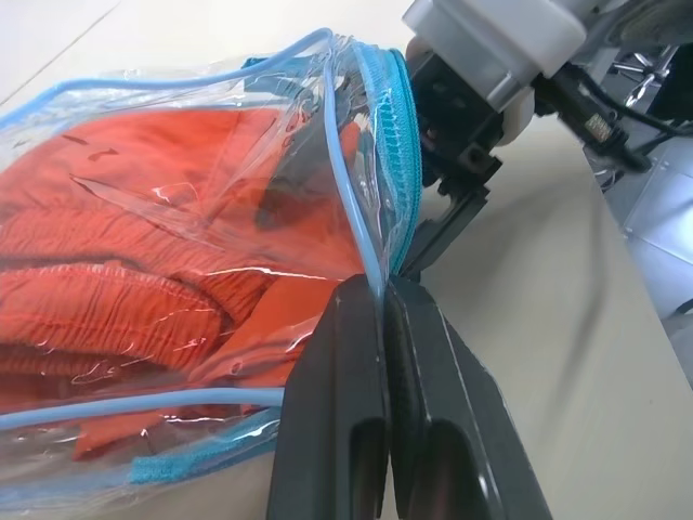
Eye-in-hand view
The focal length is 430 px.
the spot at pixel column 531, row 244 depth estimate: 225 millimeters.
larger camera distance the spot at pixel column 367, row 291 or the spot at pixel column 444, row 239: The spot at pixel column 444, row 239.
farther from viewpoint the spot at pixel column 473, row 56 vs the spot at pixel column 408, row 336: The spot at pixel column 473, row 56.
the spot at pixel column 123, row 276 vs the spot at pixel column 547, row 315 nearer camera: The spot at pixel column 123, row 276.
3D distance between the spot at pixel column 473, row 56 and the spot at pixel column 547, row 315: 123 millimeters.
